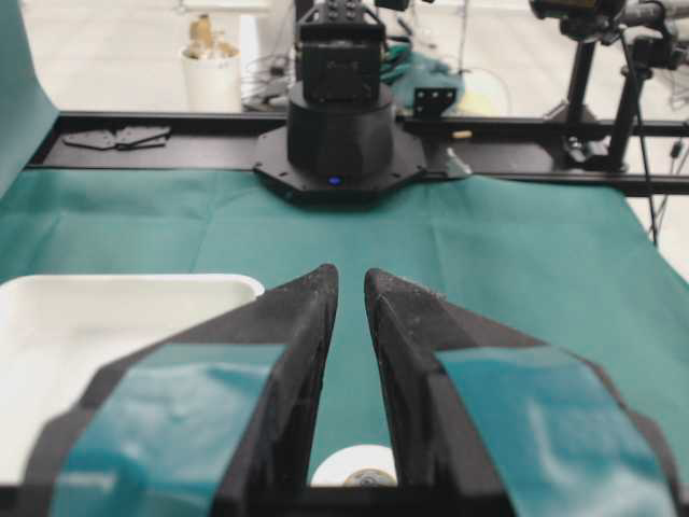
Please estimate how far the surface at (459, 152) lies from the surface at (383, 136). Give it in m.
0.156
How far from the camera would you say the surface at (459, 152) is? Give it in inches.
35.6
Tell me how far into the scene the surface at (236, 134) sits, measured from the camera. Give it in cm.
94.5
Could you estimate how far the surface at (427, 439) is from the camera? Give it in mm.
94
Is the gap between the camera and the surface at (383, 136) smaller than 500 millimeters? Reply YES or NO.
NO
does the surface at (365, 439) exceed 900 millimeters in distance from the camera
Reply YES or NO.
NO
